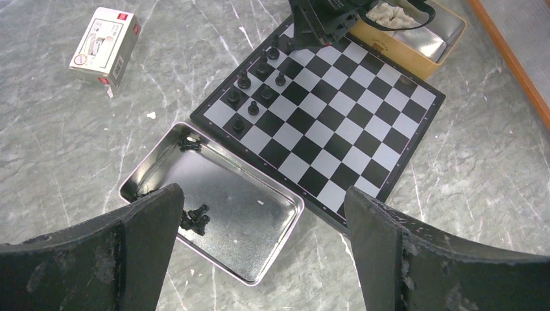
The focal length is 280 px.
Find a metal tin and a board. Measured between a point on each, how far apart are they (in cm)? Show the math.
Metal tin: at (257, 208), depth ~ 37.0 cm
Board: at (331, 136), depth ~ 39.9 cm
Gap across the image ~ 14.2 cm
Depth gap = 39.9 - 37.0 = 2.9 cm
Total distance = sqrt(gap across the image**2 + depth gap**2) = sqrt(14.2**2 + 2.9**2) = 14.5 cm
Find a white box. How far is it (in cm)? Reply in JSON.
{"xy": [100, 58], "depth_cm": 38.2}
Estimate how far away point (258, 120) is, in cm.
39.7
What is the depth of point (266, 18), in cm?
47.8
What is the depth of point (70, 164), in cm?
36.6
